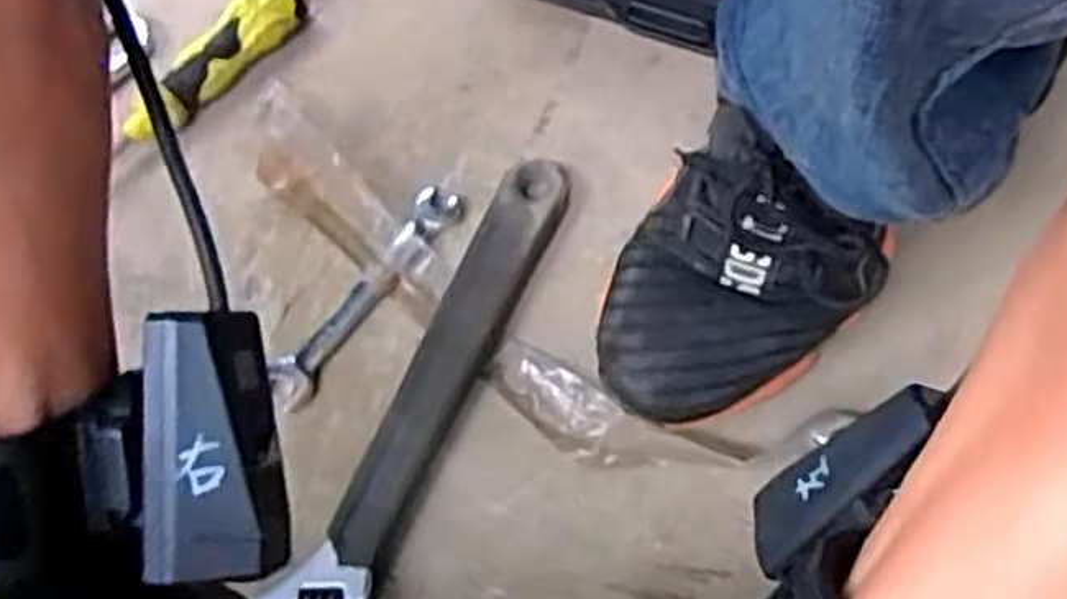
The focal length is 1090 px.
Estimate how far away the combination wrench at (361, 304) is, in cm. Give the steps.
Edge pixels: (456, 191), (275, 401)
True span across the view: about 13.3 cm
Span in the image = sqrt((456 - 275)^2 + (401 - 191)^2) = 277 px
Depth = focal length * true span / span in the image = 1090 * 13.3 / 277 = 52.3 cm
